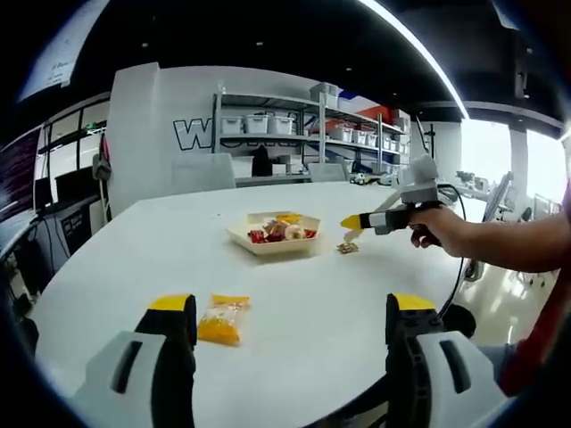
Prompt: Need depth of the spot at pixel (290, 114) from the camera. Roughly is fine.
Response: It's roughly 3.0 metres from the lens.

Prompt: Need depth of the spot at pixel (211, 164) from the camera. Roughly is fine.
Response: It's roughly 1.3 metres from the lens.

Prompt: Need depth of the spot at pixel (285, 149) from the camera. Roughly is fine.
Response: It's roughly 3.0 metres from the lens.

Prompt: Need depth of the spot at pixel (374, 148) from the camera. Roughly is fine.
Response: It's roughly 3.4 metres from the lens.

